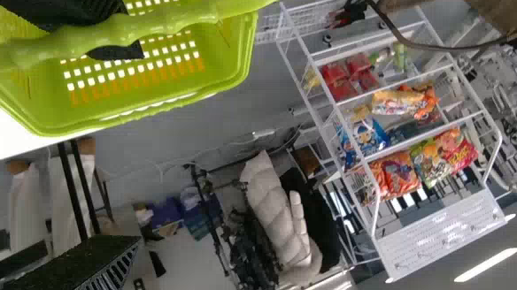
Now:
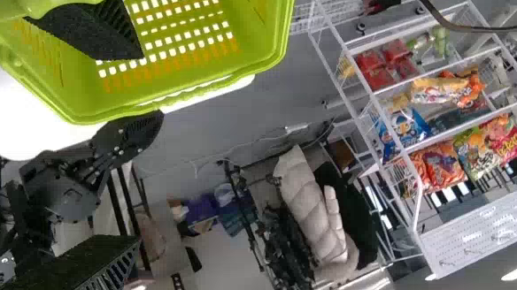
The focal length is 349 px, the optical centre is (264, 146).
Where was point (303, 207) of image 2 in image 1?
[268, 211]
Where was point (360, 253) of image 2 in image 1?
[323, 257]
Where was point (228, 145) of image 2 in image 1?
[195, 149]
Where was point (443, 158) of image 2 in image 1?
[400, 167]
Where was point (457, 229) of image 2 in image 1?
[412, 234]
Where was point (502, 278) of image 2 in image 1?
[454, 280]
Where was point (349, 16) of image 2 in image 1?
[316, 28]
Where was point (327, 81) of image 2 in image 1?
[294, 89]
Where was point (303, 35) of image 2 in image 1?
[271, 45]
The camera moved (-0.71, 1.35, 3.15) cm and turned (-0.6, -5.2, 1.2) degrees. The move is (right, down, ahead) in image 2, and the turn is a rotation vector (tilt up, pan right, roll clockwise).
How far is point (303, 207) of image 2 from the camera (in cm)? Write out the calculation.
In image 1: (268, 211)
Lens distortion: small
Corrected for the turn = (268, 211) rotated by (0.6, 5.2, -1.2) degrees = (301, 207)
Disparity in x = 301 - 303 = -2 px, too small to triangulate
Estimated depth: about 336.7 cm
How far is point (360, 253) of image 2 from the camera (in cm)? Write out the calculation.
In image 1: (323, 257)
Lens distortion: small
Corrected for the turn = (323, 257) rotated by (0.6, 5.2, -1.2) degrees = (358, 254)
Disparity in x = 358 - 360 = -2 px, too small to triangulate
Estimated depth: about 328.3 cm
